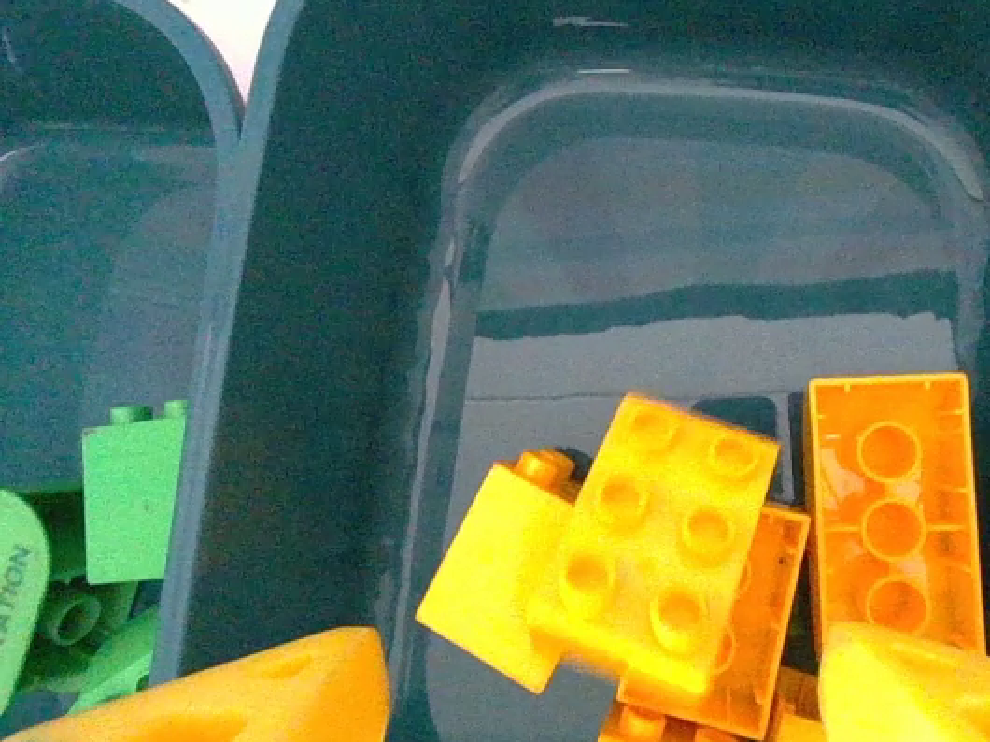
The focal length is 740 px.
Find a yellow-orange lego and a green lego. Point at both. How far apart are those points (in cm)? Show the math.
Yellow-orange lego: pixel (890, 477), depth ~ 15.1 cm
Green lego: pixel (131, 455), depth ~ 17.6 cm
Difference across the image ~ 17.3 cm
Depth difference = 17.6 - 15.1 = 2.5 cm
Total distance = sqrt(difference across the image**2 + depth difference**2) = sqrt(17.3**2 + 2.5**2) = 17.5 cm
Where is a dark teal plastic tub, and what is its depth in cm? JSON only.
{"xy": [553, 174], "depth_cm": 19.3}
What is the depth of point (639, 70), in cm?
18.8
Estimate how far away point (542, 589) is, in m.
0.135
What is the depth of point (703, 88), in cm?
18.5
